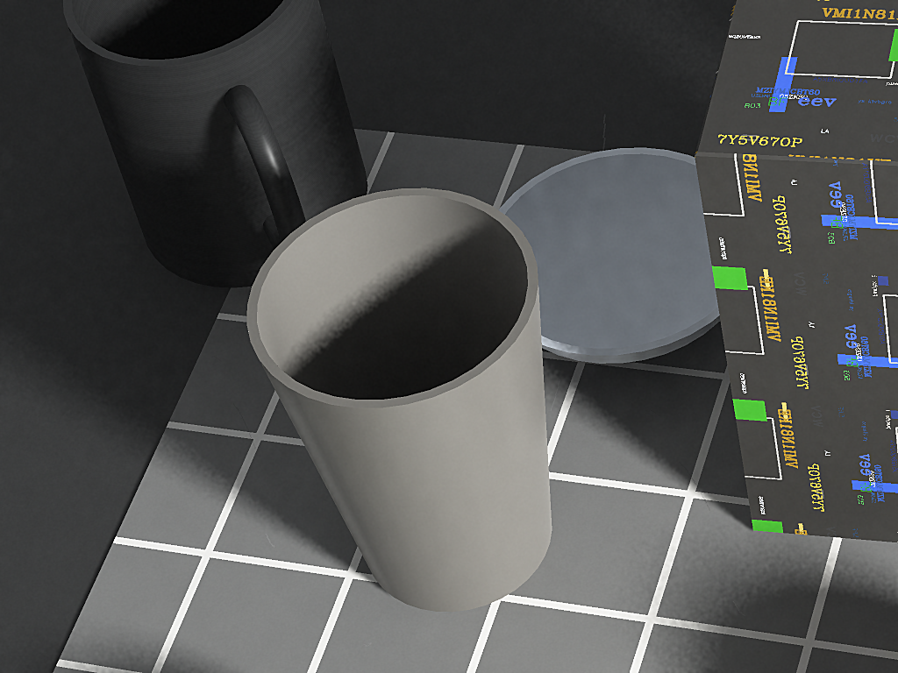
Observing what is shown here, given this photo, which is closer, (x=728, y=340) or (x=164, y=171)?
(x=728, y=340)

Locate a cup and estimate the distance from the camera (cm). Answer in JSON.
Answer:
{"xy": [403, 331], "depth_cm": 90.7}

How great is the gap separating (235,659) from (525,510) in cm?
10.4

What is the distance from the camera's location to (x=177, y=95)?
95.1cm

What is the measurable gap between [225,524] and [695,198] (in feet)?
0.629

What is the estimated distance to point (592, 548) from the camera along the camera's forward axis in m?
0.916

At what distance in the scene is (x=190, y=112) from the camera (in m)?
0.956

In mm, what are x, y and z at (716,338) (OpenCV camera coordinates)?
(87, 1, 965)

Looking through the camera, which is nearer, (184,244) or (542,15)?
(184,244)

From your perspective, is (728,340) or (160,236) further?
(160,236)

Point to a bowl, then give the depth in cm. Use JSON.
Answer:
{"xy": [618, 254], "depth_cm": 99.2}

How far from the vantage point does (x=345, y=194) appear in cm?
101.6

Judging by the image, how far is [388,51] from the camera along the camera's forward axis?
108.7 centimetres

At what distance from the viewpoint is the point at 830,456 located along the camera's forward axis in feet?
2.863

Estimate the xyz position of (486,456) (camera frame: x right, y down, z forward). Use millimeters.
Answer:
(11, 35, 851)

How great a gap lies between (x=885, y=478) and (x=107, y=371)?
27.9 centimetres

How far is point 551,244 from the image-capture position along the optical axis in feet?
3.263

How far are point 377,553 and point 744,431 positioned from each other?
0.384ft

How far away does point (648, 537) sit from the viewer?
915 millimetres
